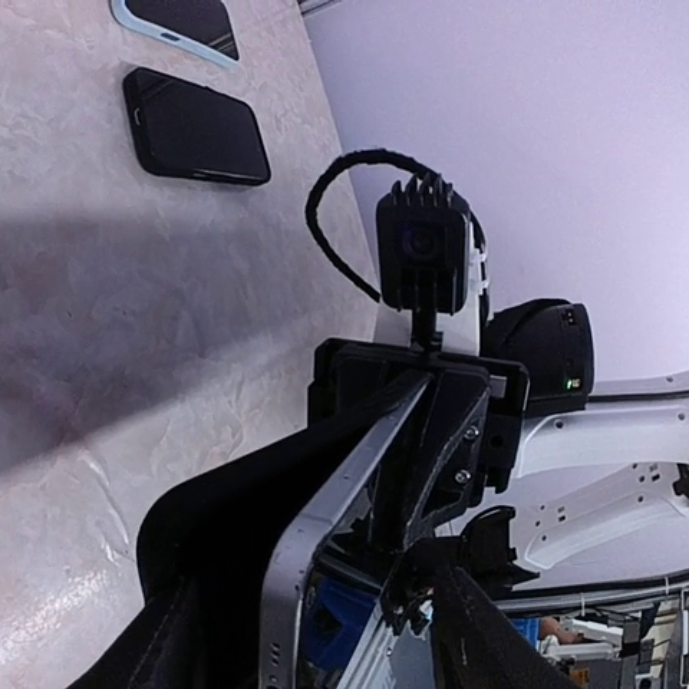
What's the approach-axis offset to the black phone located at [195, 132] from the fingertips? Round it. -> 11 inches
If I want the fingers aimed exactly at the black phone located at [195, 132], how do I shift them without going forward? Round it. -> 3 inches to the left / 3 inches up
